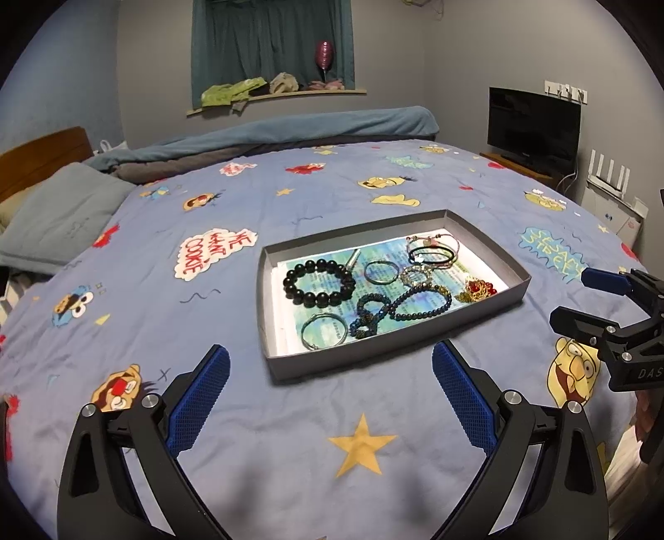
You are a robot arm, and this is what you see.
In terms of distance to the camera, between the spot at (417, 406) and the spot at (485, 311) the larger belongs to the spot at (485, 311).
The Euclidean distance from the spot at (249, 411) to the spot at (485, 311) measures 245 millimeters.
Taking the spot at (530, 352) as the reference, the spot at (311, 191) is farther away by 395 millimeters.
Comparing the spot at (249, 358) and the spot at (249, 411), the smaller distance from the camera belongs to the spot at (249, 411).
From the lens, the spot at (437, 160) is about 784 millimeters away.
